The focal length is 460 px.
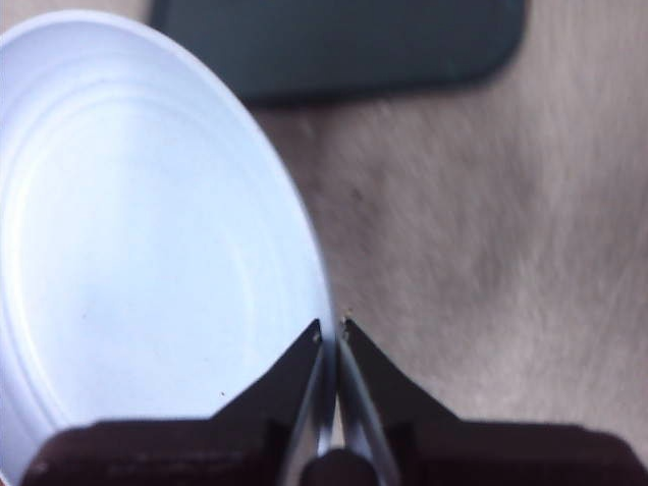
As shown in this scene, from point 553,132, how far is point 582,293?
7.5 cm

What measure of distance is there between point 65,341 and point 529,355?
20.1 cm

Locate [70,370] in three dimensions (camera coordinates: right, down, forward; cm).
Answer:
(-10.8, 5.5, 19.9)

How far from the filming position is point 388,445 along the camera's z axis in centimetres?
7.2

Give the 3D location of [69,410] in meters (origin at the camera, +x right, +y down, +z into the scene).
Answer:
(-0.109, 0.072, 0.201)

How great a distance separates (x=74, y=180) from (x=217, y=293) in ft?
0.245

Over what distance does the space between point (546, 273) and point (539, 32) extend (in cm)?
11.7

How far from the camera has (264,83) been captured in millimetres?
287

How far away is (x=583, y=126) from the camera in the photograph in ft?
0.680

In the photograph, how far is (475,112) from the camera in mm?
231

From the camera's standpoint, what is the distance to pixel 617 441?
0.056 m

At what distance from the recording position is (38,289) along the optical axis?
0.200m

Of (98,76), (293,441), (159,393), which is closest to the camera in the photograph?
(293,441)

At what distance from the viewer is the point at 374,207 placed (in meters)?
0.249

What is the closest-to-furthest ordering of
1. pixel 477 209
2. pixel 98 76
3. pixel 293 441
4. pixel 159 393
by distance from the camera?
pixel 293 441
pixel 98 76
pixel 159 393
pixel 477 209

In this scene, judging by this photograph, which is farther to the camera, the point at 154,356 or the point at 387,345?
the point at 387,345

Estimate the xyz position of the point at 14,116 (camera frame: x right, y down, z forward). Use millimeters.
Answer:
(-118, -48, 178)

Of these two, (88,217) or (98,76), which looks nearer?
(98,76)

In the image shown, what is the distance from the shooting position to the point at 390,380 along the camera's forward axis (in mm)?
93

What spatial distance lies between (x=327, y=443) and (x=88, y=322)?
0.406 feet

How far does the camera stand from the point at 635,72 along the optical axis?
0.200 m

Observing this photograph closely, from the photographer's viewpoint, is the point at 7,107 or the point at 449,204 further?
the point at 449,204

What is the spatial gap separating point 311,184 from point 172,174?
0.114m
